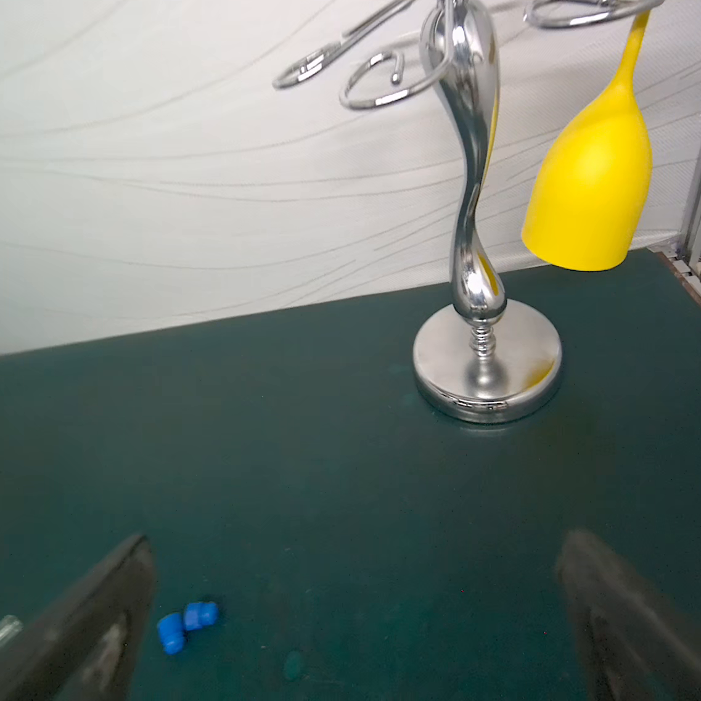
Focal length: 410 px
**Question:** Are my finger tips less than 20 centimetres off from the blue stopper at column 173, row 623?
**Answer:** No

